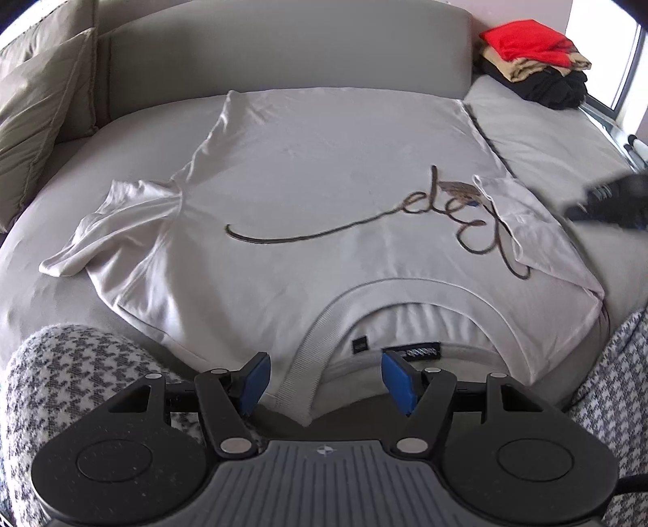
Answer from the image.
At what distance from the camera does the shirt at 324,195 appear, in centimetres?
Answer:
Maybe 27.6 cm.
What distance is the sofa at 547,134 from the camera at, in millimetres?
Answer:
Approximately 347 mm.
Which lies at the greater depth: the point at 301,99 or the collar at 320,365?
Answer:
The point at 301,99 is further away.
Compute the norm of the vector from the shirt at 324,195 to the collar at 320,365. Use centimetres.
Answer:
My estimate is 16.9 cm.
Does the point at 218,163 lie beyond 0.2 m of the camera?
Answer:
Yes
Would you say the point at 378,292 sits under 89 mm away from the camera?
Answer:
No
